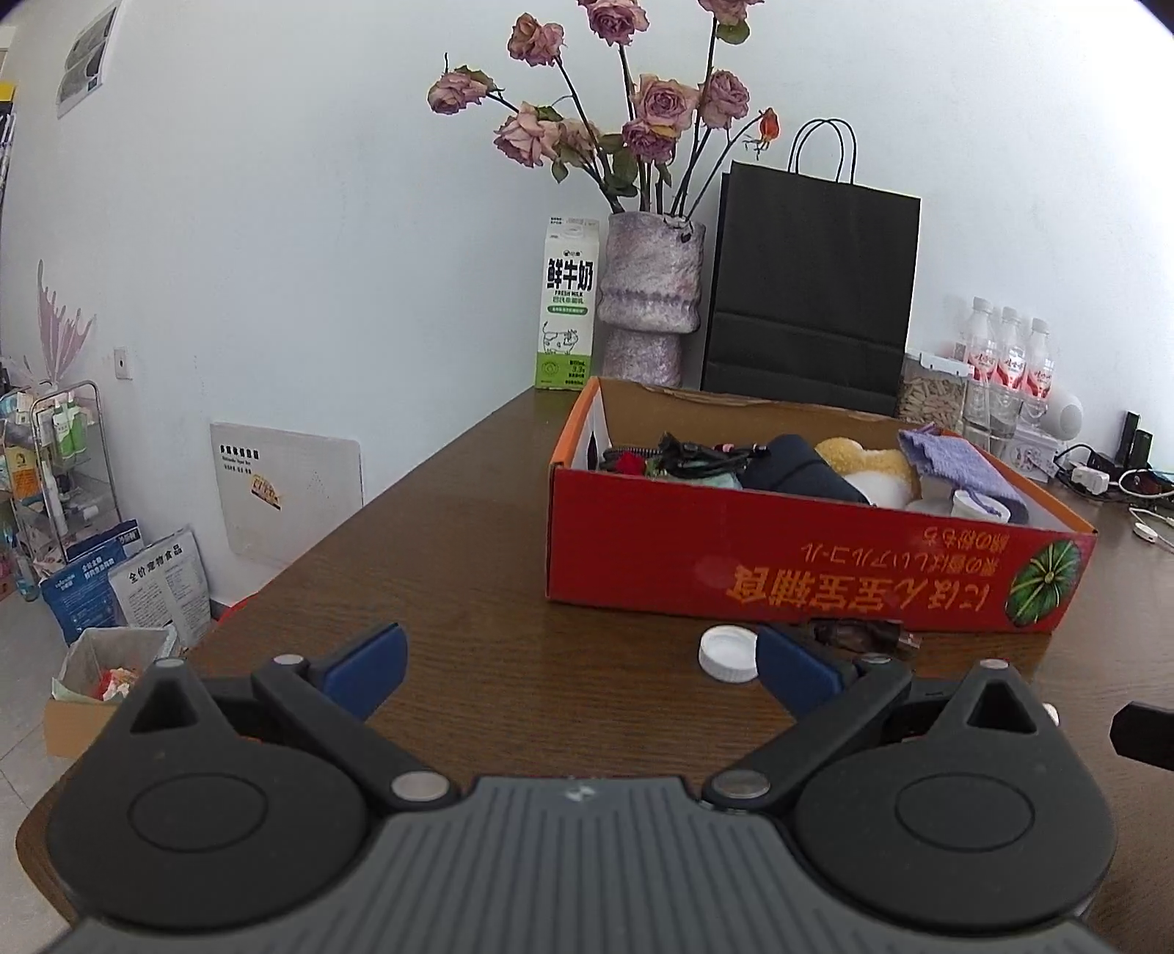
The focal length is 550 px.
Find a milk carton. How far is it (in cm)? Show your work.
Pixel: (572, 240)
Edge pixels: (542, 301), (595, 305)
Size in pixels = sqrt((595 - 542)^2 + (305 - 301)^2) = 53 px
Real size ≈ 6.9 cm
Distance = focal length * real size / size in pixels = 550 * 6.9 / 53 = 71.6 cm
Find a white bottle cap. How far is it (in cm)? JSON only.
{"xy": [727, 647], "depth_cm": 22.7}
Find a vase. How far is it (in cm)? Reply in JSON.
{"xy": [650, 286], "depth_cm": 62.7}
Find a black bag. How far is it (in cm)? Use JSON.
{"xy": [817, 260], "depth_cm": 58.8}
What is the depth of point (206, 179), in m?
0.799
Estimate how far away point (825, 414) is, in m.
0.432
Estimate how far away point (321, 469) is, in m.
0.971
